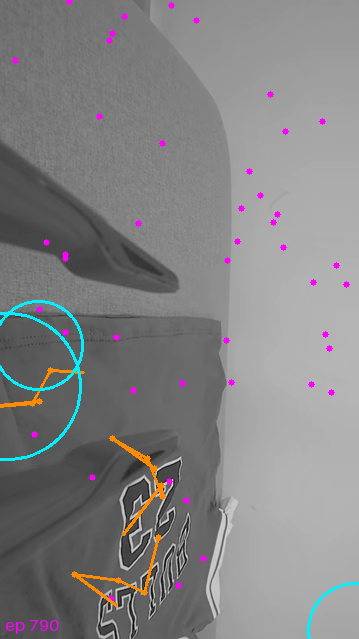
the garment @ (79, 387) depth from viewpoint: 244mm
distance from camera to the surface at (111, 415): 265mm
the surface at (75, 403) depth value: 240mm
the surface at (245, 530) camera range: 616mm
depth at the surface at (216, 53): 673mm
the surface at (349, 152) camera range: 548mm
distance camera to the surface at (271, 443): 595mm
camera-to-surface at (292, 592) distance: 564mm
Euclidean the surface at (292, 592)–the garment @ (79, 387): 615mm
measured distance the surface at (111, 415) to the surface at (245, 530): 512mm
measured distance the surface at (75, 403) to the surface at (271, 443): 457mm
